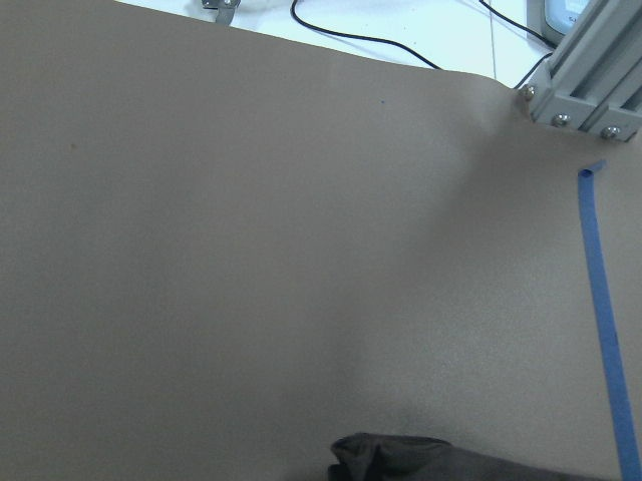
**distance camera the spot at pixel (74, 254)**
Approximately 209 mm.

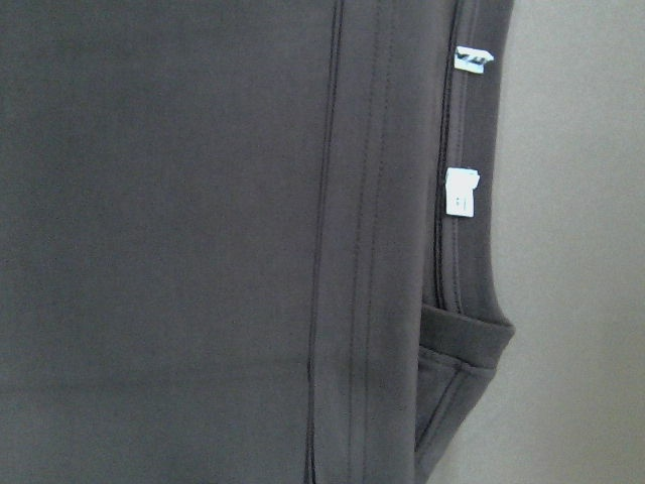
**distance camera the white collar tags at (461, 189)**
Approximately 189 mm.

